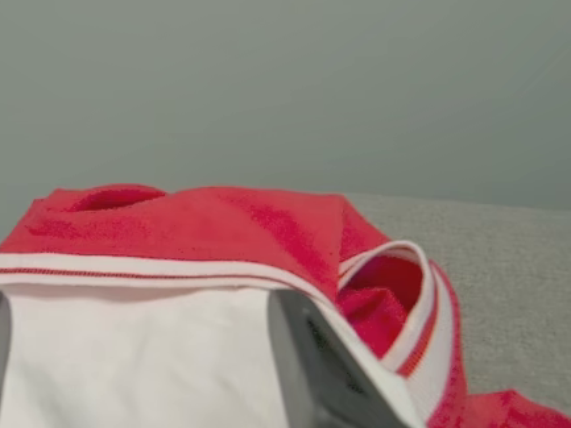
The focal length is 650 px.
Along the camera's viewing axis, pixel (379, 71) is 24 inches out.
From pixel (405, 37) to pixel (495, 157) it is 6 inches.
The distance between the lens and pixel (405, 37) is 23 inches.
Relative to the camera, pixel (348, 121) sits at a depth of 25 inches.
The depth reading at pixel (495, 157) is 25 inches.
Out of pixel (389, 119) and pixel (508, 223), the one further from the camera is pixel (389, 119).
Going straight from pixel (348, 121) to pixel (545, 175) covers 7 inches.
